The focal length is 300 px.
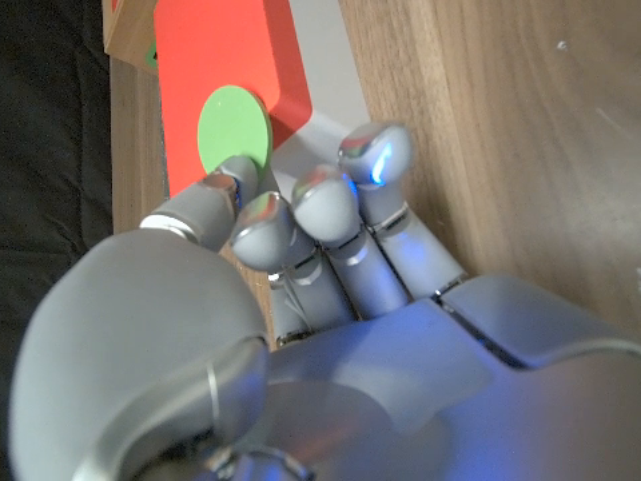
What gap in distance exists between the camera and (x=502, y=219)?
14.3cm

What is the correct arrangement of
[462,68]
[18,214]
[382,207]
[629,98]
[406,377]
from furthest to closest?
[18,214] → [462,68] → [629,98] → [382,207] → [406,377]

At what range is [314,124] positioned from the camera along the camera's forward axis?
0.482 ft

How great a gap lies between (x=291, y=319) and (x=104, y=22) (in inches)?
15.02

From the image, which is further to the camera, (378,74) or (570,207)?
(378,74)

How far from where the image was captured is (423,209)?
0.166 metres

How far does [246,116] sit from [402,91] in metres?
0.101

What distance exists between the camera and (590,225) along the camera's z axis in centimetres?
12.4

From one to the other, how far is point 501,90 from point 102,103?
740mm

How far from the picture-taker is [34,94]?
1.704 ft

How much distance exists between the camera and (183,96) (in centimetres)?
18.9

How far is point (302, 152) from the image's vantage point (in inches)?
6.10

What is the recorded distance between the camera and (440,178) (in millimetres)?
162

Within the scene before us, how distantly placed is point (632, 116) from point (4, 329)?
717 mm

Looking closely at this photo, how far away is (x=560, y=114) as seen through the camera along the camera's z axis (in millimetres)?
132

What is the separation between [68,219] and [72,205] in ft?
0.090

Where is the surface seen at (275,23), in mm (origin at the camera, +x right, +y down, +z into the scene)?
(-22, -95, 143)

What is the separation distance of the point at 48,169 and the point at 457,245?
68.4cm

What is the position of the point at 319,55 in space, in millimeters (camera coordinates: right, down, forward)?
(-1, -94, 167)

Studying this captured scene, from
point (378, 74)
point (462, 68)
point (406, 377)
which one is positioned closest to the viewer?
point (406, 377)

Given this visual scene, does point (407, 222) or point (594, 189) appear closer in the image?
point (407, 222)

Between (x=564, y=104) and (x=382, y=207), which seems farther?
(x=564, y=104)

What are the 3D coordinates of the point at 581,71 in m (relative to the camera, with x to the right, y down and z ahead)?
(0.104, -0.062, 0.129)
